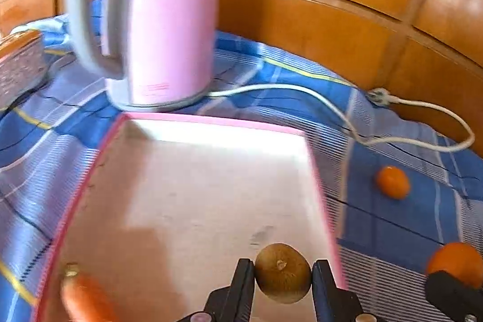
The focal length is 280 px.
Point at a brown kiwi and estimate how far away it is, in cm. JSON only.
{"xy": [282, 272], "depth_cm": 11.4}
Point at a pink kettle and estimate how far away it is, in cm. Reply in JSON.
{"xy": [159, 8], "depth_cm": 20.2}
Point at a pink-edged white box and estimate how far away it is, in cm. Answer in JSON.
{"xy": [213, 133], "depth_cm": 25.8}
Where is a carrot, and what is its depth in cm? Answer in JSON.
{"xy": [88, 305], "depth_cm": 11.5}
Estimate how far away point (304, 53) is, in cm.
41.8
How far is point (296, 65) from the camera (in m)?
0.419
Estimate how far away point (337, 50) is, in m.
0.405
